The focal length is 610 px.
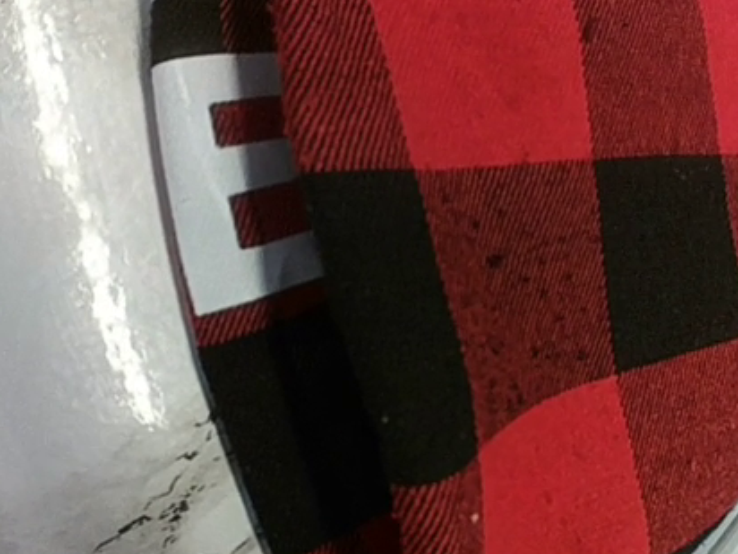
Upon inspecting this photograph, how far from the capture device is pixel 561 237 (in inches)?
3.80

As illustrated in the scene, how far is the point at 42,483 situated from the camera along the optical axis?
0.254 ft

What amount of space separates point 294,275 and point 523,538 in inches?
2.24

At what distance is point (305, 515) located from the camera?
0.305 ft

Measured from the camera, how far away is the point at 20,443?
7.6cm

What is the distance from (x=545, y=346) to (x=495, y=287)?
14 millimetres

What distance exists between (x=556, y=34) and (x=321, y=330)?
6.3 centimetres

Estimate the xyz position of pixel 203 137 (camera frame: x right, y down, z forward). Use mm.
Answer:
(-23, -20, 82)

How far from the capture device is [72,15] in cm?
7.7

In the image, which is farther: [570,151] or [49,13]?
[570,151]

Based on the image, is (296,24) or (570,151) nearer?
(296,24)

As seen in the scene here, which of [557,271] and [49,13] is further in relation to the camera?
[557,271]

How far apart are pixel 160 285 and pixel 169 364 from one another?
1.2 cm

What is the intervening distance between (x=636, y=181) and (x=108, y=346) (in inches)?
3.71

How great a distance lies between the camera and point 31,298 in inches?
3.03

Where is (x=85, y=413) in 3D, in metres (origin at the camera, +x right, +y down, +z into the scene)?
(-0.042, 0.019, 0.081)

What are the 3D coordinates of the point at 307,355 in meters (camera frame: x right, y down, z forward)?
(-0.010, 0.012, 0.092)

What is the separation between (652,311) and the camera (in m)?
0.105

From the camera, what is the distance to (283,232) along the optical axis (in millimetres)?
89

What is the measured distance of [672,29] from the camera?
105 mm
